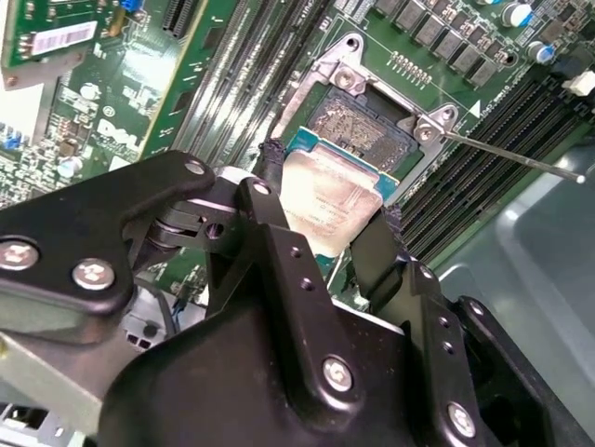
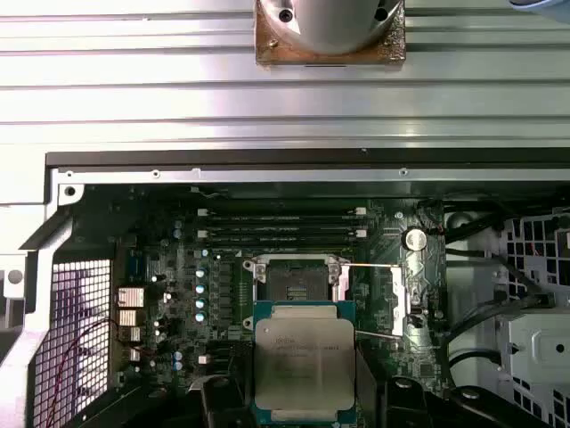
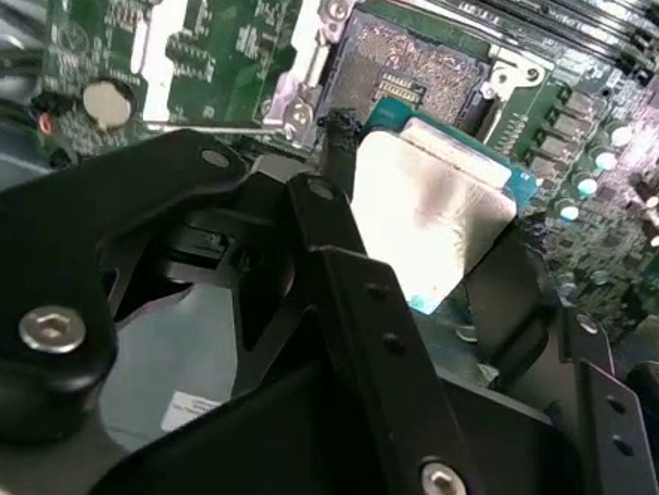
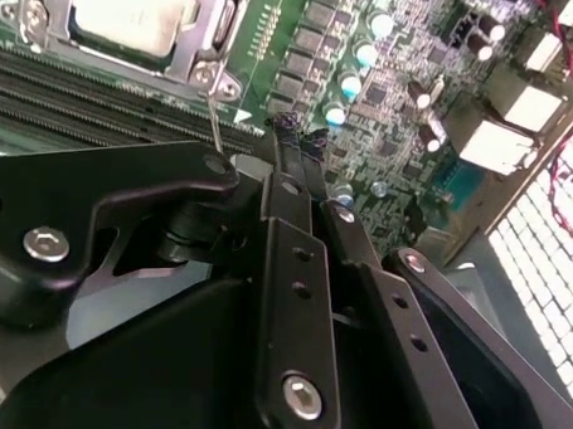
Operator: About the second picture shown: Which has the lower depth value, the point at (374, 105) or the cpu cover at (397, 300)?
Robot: The cpu cover at (397, 300) is closer.
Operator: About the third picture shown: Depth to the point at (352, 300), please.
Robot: It's about 8.1 cm away.
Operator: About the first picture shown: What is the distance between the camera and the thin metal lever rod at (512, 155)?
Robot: The depth is 13.4 cm.
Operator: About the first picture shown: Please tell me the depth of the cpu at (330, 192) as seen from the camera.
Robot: That's 14.3 cm.
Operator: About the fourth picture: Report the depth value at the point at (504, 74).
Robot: Close to 19.6 cm.
